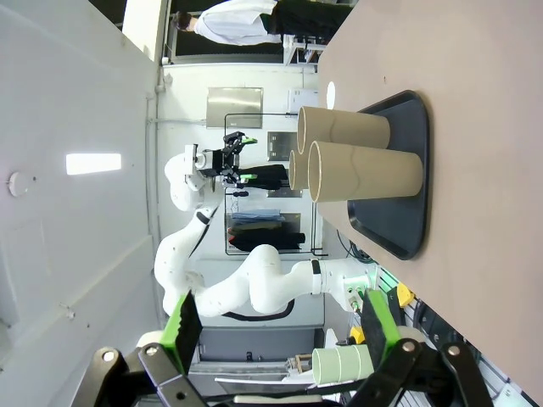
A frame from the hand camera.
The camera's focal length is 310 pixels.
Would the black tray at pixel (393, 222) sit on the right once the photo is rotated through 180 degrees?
No
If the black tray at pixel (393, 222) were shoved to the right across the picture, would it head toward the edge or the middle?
The edge
